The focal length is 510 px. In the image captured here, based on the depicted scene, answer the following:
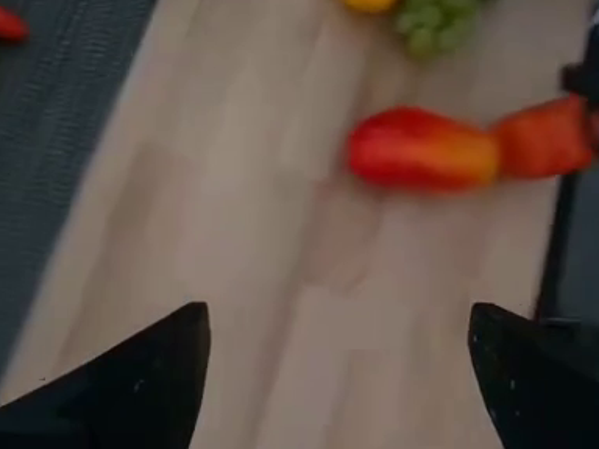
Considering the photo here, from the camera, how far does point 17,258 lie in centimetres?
31.8

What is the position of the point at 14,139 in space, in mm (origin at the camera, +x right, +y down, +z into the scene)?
(-186, -55, 328)

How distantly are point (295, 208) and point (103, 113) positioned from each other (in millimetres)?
149

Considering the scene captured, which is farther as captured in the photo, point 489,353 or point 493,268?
point 493,268

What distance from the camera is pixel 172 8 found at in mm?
374

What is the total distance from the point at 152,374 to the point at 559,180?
1.493 feet

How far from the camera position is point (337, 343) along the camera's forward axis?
1.206 feet

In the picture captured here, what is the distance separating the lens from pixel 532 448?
8.2 centimetres

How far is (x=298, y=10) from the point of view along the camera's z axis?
403 mm

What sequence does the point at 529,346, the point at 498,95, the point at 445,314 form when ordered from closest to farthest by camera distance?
the point at 529,346 < the point at 445,314 < the point at 498,95

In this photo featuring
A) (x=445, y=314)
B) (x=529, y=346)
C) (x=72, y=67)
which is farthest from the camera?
(x=445, y=314)

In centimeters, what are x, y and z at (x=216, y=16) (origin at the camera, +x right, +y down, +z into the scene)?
(-6.3, -15.6, 38.2)

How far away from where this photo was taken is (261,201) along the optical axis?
1.209 feet

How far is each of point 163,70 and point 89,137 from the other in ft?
0.234

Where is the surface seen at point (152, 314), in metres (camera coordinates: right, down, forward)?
(-0.099, 0.060, 0.335)

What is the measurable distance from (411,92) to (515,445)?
1.205ft

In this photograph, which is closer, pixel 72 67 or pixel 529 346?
pixel 529 346

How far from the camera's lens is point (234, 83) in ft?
1.238

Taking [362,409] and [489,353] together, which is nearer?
[489,353]

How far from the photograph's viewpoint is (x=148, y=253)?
34.1 centimetres

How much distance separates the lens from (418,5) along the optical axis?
398 mm

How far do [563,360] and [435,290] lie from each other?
0.329 meters

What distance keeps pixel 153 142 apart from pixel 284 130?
9.6cm
